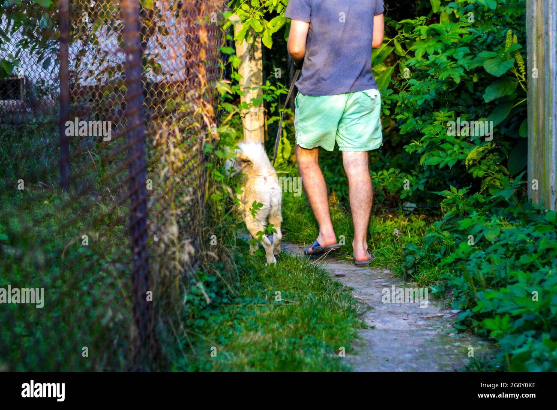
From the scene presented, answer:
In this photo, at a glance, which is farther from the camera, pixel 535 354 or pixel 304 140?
pixel 304 140

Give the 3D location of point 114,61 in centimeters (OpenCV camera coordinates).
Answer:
(-158, -138, 545)

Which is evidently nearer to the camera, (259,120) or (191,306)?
(191,306)

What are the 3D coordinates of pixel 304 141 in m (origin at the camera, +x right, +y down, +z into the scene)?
(0.21, -0.51, 4.50)

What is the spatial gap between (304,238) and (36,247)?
236cm

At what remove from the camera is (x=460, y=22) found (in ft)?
15.1

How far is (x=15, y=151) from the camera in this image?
6.35m

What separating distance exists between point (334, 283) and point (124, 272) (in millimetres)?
1460

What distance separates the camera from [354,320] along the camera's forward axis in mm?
3266

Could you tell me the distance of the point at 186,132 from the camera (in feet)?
10.2

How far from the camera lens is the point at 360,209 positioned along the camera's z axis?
176 inches

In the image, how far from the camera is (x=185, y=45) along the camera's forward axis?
315 centimetres

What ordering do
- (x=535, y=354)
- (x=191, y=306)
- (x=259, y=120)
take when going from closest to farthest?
1. (x=535, y=354)
2. (x=191, y=306)
3. (x=259, y=120)

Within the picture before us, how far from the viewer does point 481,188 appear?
439 cm

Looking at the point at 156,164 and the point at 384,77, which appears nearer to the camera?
the point at 156,164

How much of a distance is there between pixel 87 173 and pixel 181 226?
10.7 ft

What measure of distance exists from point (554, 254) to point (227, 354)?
1975mm

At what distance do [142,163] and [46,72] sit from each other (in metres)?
4.39

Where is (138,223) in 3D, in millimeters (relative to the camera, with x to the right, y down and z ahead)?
(-568, 75, 2287)

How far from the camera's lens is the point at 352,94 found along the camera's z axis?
428cm

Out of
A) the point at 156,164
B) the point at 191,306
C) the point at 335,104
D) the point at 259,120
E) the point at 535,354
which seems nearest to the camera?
the point at 535,354

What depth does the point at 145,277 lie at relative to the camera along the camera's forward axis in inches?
92.0
